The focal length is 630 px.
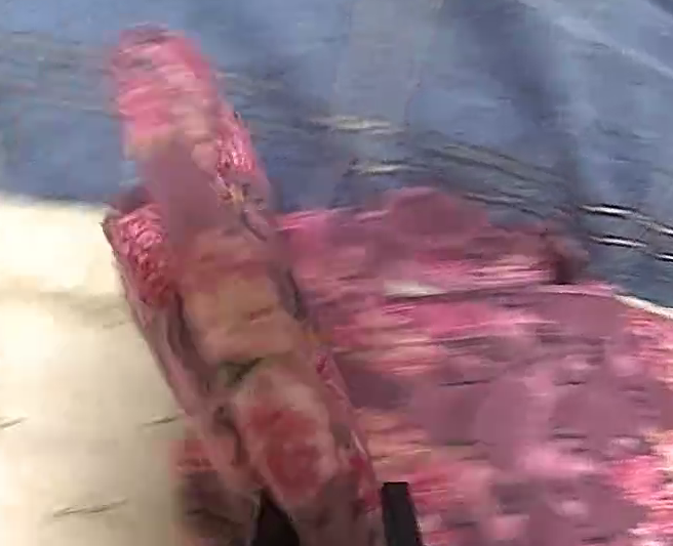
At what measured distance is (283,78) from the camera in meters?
0.218

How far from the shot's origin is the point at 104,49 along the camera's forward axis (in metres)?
0.197

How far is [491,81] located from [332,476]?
0.571 feet

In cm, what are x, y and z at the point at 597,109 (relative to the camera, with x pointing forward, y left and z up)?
(24.4, -10.9, 7.1)

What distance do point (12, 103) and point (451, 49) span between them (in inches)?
6.26

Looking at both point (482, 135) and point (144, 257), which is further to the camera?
point (482, 135)

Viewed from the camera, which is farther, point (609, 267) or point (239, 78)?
point (609, 267)

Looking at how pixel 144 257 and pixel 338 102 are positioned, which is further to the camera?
pixel 338 102

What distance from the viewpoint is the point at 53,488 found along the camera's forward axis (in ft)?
0.650

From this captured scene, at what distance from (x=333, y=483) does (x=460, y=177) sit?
0.572 ft

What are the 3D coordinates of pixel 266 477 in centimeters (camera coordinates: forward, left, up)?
(11.4, 1.3, -3.8)

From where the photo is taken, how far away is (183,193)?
13.6 centimetres

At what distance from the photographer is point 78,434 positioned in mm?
211

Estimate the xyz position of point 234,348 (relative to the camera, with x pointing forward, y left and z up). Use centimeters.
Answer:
(12.0, 2.0, -1.4)

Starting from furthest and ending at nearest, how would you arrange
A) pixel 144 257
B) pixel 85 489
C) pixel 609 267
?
1. pixel 609 267
2. pixel 85 489
3. pixel 144 257

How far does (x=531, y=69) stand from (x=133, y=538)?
0.227 m

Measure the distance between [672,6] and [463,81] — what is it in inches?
3.68

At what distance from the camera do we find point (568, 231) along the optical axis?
0.286 metres

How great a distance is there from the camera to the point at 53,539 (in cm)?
18.9

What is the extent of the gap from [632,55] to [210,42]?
0.539 feet

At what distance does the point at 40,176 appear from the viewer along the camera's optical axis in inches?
8.75

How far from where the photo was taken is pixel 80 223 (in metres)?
0.243

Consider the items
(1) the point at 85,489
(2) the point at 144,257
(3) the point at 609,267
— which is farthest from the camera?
(3) the point at 609,267
